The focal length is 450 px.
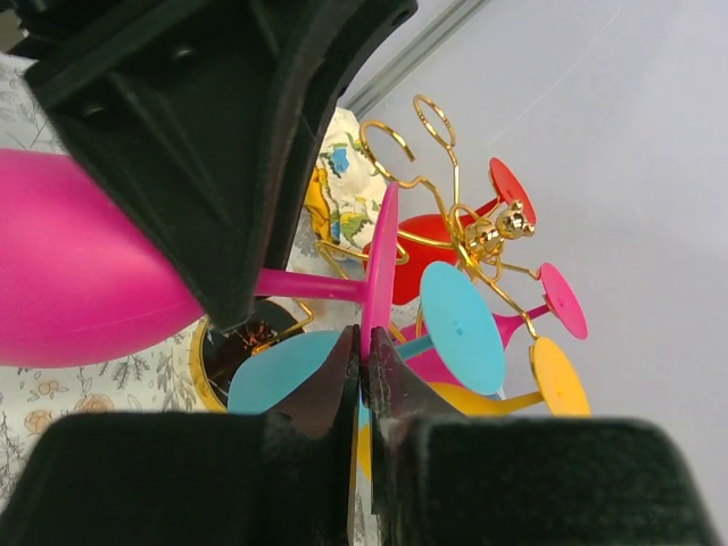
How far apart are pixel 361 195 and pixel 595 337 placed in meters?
0.429

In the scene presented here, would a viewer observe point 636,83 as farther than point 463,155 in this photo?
No

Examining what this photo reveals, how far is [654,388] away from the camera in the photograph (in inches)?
23.01

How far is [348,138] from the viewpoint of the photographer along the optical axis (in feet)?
2.581

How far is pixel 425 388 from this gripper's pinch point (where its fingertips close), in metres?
0.059

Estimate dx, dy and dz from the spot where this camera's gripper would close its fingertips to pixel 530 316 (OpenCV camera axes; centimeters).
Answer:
(14.9, 1.7, 25.7)

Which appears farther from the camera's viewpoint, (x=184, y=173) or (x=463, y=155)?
(x=463, y=155)

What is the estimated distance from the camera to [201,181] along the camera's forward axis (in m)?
0.122

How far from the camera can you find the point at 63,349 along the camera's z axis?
13.7 centimetres

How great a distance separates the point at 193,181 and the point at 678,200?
639 mm

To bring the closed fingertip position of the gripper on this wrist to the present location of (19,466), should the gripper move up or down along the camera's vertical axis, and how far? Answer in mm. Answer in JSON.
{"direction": "down", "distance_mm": 117}

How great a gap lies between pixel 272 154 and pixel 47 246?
7.1 cm

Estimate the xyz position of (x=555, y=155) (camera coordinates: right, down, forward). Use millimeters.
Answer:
(283, -185, 668)

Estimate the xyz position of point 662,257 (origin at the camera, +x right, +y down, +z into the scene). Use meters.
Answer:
(0.388, -0.027, 0.581)

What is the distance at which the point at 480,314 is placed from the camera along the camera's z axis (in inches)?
10.22

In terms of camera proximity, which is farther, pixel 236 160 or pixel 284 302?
pixel 284 302

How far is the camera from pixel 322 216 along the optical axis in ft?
2.225

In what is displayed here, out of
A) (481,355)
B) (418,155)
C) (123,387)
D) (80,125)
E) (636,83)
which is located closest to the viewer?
(80,125)

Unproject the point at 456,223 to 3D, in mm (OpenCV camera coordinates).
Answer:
(67, -42, 339)

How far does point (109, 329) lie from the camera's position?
13.8 centimetres

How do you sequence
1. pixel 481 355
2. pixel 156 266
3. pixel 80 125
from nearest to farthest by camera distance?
pixel 80 125 < pixel 156 266 < pixel 481 355

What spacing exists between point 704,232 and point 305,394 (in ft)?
2.104

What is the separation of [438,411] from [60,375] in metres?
0.388

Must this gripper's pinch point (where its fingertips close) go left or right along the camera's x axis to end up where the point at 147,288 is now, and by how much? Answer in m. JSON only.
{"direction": "left", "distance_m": 0.068}

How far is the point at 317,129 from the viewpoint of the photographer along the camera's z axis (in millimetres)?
149

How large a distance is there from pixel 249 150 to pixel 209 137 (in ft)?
0.037

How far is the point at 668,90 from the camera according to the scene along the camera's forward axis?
577 mm
